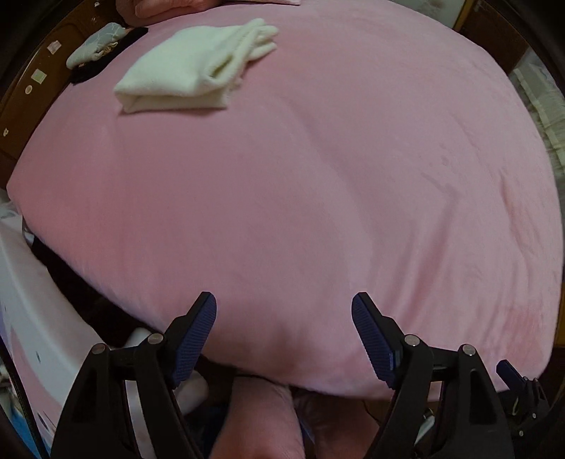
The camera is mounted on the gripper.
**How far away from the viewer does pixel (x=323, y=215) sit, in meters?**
about 0.246 m

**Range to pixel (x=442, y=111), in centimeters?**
about 29.3 cm

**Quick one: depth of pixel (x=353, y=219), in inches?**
about 9.6 in

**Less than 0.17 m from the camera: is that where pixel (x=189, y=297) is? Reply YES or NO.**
NO

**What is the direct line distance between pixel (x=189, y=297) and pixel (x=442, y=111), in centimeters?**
about 54.2 cm

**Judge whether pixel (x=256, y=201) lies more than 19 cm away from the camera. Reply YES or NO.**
YES

